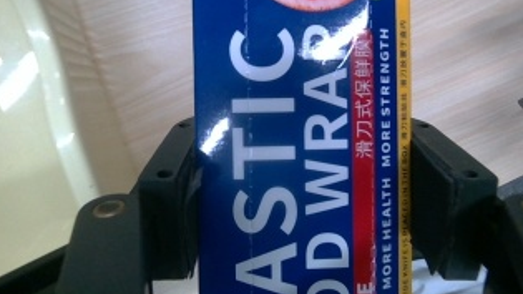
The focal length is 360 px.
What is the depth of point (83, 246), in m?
0.057
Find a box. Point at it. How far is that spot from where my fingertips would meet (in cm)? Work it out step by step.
Where the fingertips would meet: at (294, 143), depth ≈ 11.4 cm
Box: at (301, 12), depth ≈ 8.4 cm
Forward = object depth - fingertip depth = 8.4 - 11.4 = -3.0 cm
Right of the fingertips ≈ -0.1 cm
Down from the fingertips ≈ -3.2 cm
Distance = √(forward² + right² + down²) = √((-3.0)² + (-0.1)² + (-3.2)²) = 4.4 cm
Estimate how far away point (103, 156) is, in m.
0.239
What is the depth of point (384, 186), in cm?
8.5
